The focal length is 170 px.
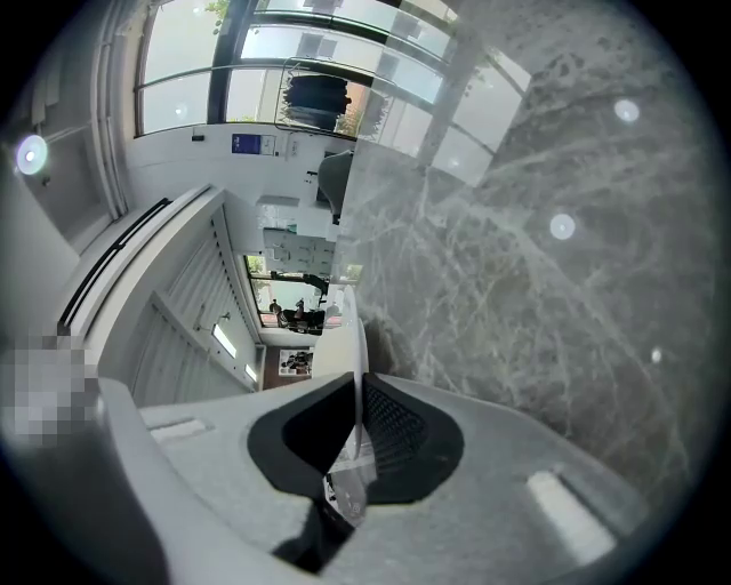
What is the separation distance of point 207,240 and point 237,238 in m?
0.597

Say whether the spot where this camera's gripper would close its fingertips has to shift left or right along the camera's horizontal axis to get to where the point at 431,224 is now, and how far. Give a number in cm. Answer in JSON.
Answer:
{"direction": "right", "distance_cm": 4.8}

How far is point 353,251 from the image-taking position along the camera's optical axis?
23.3 cm

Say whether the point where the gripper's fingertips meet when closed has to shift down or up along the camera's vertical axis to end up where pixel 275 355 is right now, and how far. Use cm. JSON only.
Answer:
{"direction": "down", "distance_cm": 202.3}

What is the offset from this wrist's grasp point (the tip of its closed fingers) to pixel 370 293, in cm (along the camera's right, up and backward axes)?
(1.6, 5.0, -6.5)

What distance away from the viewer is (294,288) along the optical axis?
4.486m

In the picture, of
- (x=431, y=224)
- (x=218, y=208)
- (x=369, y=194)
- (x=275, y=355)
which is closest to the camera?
(x=431, y=224)

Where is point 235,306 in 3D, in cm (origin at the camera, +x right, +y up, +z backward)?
(-328.5, -43.3, -393.3)

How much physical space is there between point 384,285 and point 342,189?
1.316 meters

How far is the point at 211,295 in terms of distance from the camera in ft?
8.888

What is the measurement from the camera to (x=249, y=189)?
229.5cm

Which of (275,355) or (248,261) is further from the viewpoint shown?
(275,355)

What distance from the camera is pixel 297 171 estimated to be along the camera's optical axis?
2278 mm

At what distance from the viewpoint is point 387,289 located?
0.456ft

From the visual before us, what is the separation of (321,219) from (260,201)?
1.020 meters

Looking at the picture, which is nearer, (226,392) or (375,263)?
(375,263)

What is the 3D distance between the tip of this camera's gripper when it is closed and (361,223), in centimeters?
17.0

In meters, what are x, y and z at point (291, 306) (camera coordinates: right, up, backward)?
(-2.102, -0.499, -4.993)

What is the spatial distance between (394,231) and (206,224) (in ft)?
11.789

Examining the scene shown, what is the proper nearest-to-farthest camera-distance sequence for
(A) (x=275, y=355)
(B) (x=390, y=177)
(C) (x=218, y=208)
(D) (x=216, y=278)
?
(B) (x=390, y=177), (C) (x=218, y=208), (D) (x=216, y=278), (A) (x=275, y=355)

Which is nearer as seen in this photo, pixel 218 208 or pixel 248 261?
pixel 218 208

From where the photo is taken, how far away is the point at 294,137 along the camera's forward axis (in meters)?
1.898

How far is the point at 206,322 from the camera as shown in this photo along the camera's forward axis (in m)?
2.490

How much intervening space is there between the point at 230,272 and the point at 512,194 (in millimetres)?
4530

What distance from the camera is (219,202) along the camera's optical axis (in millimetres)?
2138

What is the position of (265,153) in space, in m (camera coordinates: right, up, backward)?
(-1.420, 2.028, -1.965)

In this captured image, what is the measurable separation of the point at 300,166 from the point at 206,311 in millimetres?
2982
